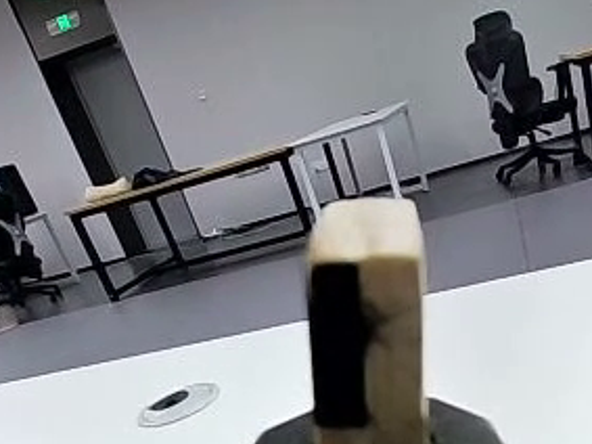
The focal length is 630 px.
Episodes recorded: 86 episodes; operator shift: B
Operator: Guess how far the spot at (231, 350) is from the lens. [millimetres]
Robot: Around 477 mm
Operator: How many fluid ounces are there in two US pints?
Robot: Two US pints make 32 US fluid ounces.
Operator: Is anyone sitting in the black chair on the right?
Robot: No, that chair is empty.
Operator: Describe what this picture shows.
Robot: A tilted view of an office with desks, black swivel chairs and a grey door, seen across a white surface with a blurry pale and black gripper part in front.
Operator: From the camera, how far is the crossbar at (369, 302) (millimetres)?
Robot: Around 64 mm
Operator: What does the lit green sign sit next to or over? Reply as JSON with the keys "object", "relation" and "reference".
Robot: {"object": "lit green sign", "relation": "above", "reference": "dark doorway"}
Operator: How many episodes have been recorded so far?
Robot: 86 episodes
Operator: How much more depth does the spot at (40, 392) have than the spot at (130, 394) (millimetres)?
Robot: Around 72 mm
